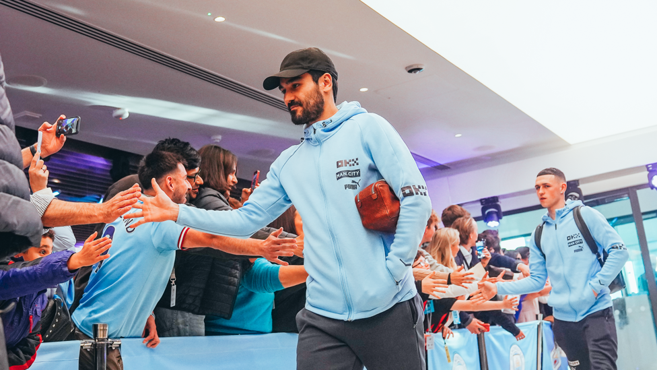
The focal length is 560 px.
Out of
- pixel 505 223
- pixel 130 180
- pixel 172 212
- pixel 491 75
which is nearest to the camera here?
pixel 172 212

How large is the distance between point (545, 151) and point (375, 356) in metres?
7.99

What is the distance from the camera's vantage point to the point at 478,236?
703 cm

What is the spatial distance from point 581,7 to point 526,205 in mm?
5014

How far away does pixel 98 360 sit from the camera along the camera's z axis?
6.78 ft

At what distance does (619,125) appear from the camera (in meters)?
8.34

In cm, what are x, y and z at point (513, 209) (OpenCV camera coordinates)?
(333, 44, 1016)

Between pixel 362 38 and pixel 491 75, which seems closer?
pixel 362 38

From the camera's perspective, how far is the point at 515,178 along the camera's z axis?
9164 millimetres

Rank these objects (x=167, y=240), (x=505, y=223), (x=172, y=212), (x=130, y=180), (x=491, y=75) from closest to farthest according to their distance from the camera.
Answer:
1. (x=172, y=212)
2. (x=167, y=240)
3. (x=130, y=180)
4. (x=491, y=75)
5. (x=505, y=223)

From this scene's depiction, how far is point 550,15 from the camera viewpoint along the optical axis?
18.3ft

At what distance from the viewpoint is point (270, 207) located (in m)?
2.12

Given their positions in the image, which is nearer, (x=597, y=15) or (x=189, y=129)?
(x=597, y=15)

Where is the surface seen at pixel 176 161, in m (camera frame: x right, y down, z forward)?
(-0.73, -0.11, 2.69)

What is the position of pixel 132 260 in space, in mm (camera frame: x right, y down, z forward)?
(-809, 312, 2330)

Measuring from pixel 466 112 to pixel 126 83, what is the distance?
13.4 ft

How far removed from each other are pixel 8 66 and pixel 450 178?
6.95 m

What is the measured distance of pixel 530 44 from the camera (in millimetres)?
6047

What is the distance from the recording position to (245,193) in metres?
3.57

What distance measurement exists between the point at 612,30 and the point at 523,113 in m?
1.61

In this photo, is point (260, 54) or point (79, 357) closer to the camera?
point (79, 357)

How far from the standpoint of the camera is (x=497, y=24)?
5582 millimetres

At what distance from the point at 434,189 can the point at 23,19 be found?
7159 millimetres
